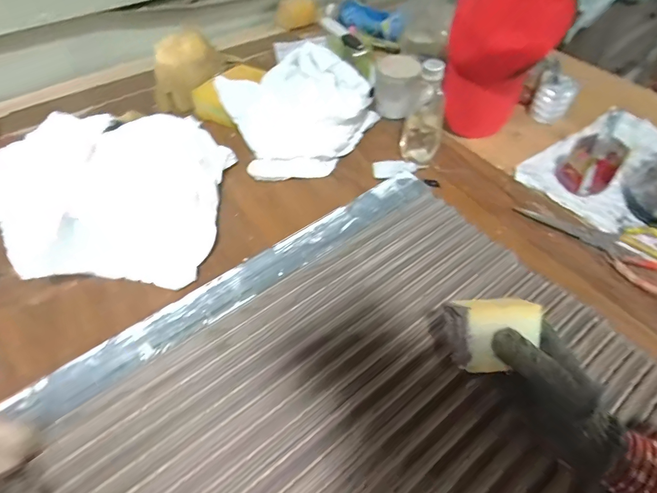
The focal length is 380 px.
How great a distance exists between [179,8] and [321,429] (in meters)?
1.027

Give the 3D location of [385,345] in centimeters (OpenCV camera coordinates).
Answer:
(6.2, 10.9, 41.9)

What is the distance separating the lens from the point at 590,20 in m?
1.381

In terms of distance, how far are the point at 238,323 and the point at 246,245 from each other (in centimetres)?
15.2

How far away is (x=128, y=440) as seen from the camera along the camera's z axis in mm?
357

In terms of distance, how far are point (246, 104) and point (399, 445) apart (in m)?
0.598

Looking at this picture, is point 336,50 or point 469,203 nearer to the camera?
point 469,203

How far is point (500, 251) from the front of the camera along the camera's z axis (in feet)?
1.578

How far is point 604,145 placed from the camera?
0.605 metres

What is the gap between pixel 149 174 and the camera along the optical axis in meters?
0.545

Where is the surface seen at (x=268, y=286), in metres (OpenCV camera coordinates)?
(-0.074, 0.049, 0.469)

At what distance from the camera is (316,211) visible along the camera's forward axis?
60.4 cm

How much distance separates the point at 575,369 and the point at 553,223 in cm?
32.3

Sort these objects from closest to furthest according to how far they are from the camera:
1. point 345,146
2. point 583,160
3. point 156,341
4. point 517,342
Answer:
point 517,342
point 156,341
point 583,160
point 345,146

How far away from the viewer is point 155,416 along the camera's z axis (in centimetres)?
37.3

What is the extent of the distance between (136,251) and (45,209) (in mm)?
116

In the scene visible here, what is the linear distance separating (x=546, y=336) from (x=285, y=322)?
0.853 feet

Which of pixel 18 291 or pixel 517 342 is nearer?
pixel 517 342

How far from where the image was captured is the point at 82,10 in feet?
3.277

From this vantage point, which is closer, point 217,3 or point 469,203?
point 469,203

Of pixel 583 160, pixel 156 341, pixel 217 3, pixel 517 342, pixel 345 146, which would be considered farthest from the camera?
pixel 217 3

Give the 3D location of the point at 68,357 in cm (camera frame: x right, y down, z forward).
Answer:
(-30.8, 13.1, 45.1)

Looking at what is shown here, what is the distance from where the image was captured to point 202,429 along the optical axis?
36.6cm
